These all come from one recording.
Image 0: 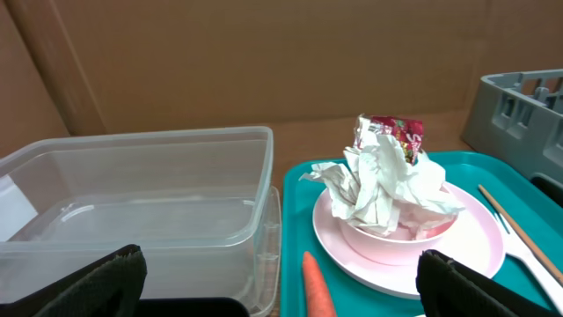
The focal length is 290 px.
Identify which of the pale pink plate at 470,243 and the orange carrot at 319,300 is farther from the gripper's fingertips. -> the pale pink plate
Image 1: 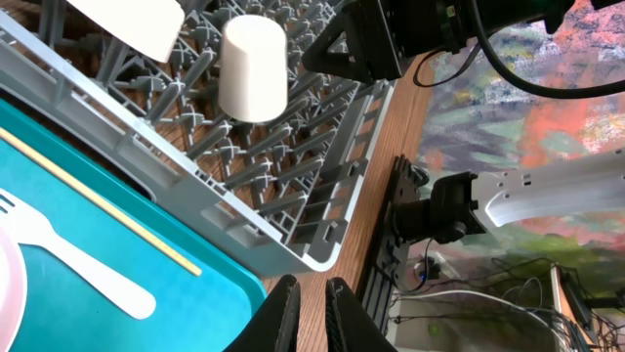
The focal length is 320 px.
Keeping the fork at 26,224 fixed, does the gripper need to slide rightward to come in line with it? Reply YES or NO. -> NO
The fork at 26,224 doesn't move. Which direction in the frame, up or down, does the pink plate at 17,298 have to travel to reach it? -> up
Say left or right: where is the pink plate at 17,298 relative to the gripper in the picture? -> left
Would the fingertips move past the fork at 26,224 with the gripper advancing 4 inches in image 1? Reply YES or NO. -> NO
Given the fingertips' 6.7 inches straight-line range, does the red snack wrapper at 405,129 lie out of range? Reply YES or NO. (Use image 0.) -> YES
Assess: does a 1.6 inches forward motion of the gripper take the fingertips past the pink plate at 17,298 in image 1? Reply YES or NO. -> NO
